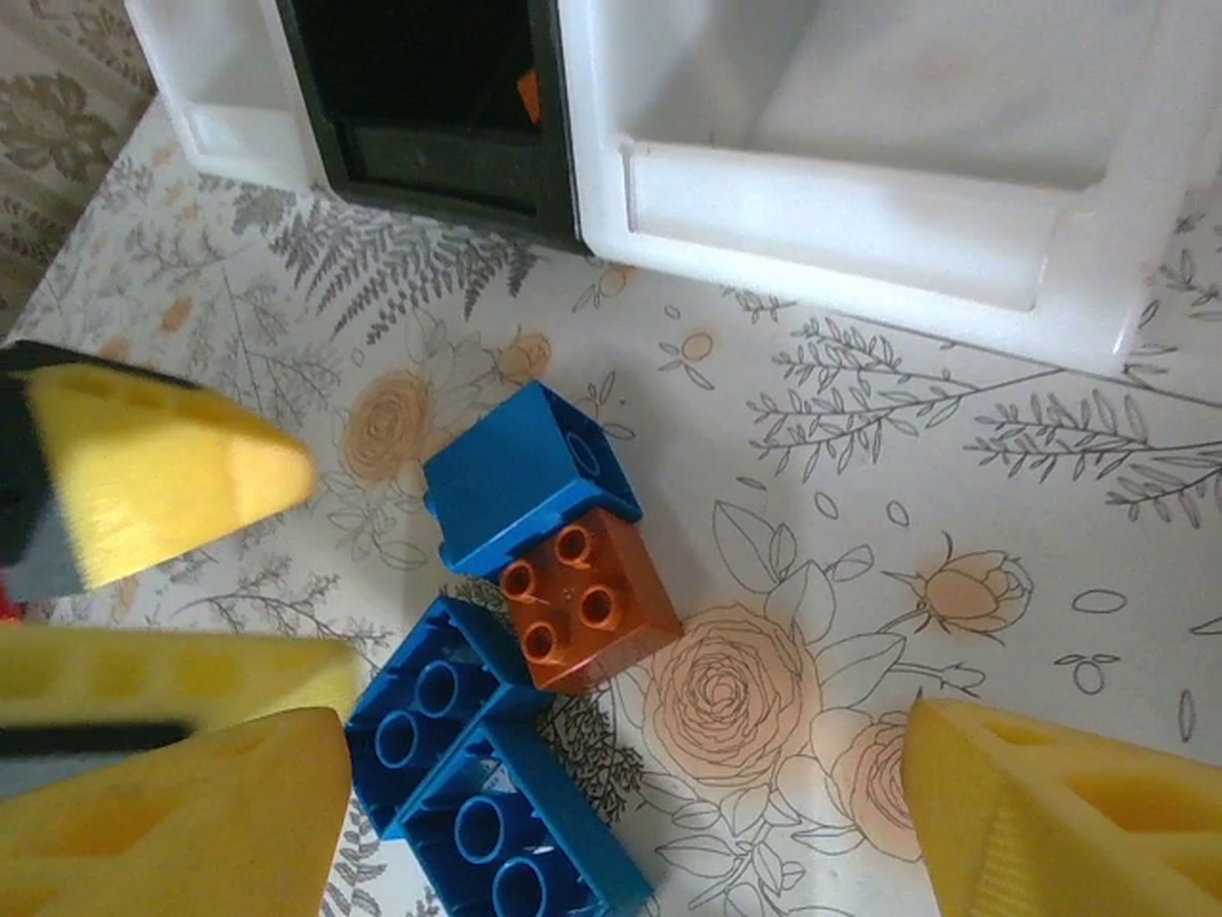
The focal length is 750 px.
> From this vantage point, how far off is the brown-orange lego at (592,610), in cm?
16.4 cm
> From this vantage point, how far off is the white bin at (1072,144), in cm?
16.5 cm
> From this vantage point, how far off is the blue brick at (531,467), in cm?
17.2 cm
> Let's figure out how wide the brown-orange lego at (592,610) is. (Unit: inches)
1.4 in
